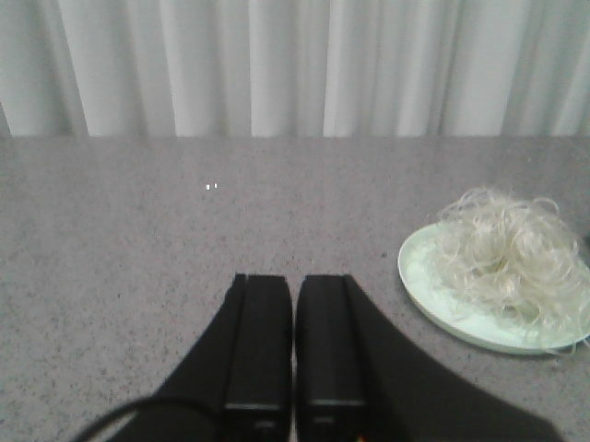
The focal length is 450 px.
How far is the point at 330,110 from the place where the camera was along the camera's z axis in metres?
0.772

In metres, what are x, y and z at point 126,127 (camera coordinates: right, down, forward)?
(-0.298, -0.129, 0.801)

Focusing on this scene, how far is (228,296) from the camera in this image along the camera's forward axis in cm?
10.2

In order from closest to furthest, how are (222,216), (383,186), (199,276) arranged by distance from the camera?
(199,276) < (222,216) < (383,186)

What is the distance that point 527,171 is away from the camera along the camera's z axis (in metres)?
0.665

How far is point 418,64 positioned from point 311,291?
0.685 m

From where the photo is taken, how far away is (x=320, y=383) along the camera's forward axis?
7.9 cm

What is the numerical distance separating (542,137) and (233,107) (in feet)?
1.734

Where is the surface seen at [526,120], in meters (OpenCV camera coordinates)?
(0.400, -0.139, 0.789)

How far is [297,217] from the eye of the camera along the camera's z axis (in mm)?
566

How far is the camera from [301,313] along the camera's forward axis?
0.102 meters

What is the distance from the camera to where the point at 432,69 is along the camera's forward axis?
0.735 m

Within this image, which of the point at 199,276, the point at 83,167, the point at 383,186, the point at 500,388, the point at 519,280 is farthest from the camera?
the point at 83,167

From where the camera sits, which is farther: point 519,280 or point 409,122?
point 409,122

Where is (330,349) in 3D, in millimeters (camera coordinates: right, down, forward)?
(7, 29, 88)

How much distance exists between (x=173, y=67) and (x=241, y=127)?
148mm

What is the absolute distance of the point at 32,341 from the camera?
40.4 cm

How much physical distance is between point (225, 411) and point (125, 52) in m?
0.765

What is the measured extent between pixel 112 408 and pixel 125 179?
1.257 ft

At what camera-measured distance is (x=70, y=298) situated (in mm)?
449

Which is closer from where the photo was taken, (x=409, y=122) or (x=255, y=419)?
(x=255, y=419)

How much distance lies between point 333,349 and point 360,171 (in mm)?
595
